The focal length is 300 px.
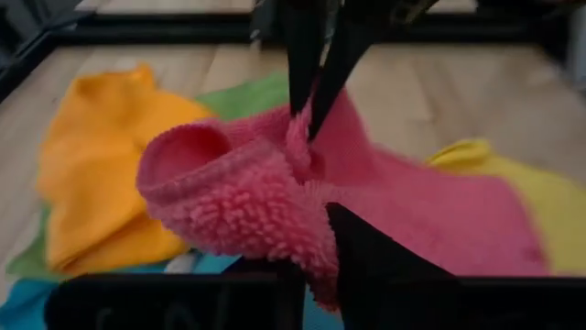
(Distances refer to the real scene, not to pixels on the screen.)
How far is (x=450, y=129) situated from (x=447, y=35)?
0.205 m

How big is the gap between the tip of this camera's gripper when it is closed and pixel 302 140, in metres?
0.042

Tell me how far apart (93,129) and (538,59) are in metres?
0.571

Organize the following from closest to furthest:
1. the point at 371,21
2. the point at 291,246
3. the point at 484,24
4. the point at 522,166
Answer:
1. the point at 291,246
2. the point at 371,21
3. the point at 522,166
4. the point at 484,24

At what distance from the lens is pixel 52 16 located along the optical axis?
0.458 meters

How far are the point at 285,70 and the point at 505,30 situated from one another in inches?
13.56

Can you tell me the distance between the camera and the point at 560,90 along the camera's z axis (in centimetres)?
37.7

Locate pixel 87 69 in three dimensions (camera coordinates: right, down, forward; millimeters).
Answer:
(-285, -135, 402)

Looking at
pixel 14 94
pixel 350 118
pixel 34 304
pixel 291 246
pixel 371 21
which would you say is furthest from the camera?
pixel 14 94

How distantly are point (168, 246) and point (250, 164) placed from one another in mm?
167

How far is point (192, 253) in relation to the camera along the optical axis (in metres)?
0.225

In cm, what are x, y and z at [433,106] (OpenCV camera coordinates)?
(16.6, -7.3, 35.5)

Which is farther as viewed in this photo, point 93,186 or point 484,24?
point 484,24

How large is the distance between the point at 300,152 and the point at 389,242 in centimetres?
7.0

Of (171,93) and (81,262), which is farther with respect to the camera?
(171,93)

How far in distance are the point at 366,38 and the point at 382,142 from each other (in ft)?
0.684

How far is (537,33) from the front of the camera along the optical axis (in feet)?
1.430

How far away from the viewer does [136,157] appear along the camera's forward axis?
0.830 feet

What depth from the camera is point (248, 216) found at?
7.7 centimetres

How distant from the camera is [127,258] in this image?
0.215m

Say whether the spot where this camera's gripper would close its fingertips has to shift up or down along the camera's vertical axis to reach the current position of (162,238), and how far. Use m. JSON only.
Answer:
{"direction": "down", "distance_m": 0.034}

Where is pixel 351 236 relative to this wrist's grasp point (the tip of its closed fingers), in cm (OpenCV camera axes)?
(0.5, -0.1, -3.2)

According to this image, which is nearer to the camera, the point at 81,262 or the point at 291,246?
the point at 291,246

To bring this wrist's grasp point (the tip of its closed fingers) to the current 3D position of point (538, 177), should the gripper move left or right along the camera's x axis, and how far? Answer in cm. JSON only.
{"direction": "right", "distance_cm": 22.1}

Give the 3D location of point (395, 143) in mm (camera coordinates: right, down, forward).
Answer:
(107, -26, 317)

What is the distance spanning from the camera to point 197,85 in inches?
14.94

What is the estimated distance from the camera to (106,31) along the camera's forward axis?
43.9 cm
